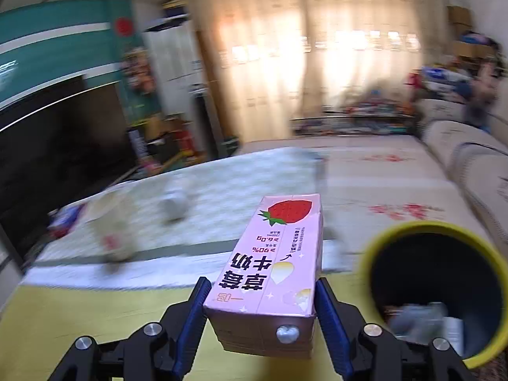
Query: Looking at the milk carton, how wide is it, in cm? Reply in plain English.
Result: A gripper closing on the milk carton needs an opening of about 4.7 centimetres.
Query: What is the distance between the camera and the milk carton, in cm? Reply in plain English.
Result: The distance between the lens and the milk carton is 12.5 centimetres.
